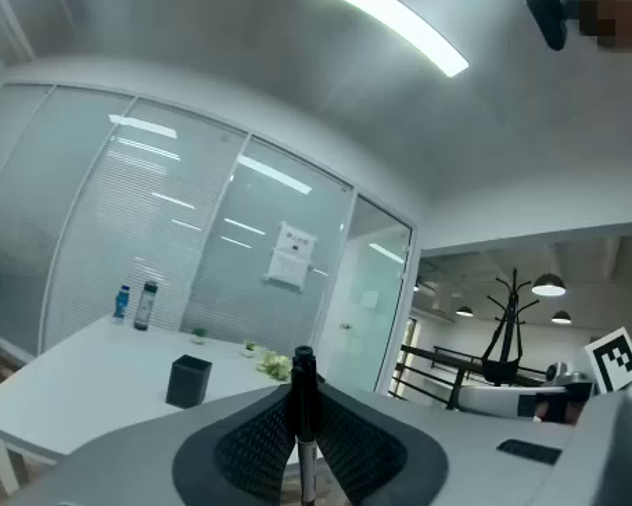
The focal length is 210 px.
Query: Which one is closer to the lens, pixel (x=380, y=297) or pixel (x=462, y=319), in this image?
Result: pixel (x=380, y=297)
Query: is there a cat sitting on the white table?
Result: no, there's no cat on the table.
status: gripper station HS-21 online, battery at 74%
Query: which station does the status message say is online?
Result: the station that's online is HS-21.
Query: How far from the camera would you say the dark marker seen at (x=302, y=440) is (meters)?
Result: around 0.08 m
Query: Of pixel (x=387, y=379) and pixel (x=441, y=261), is the latter farther from the camera? True or false?
Result: true
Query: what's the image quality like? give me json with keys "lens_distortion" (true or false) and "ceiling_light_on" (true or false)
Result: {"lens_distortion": true, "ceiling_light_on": true}
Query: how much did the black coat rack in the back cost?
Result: i can't tell what the coat rack cost from a photo.
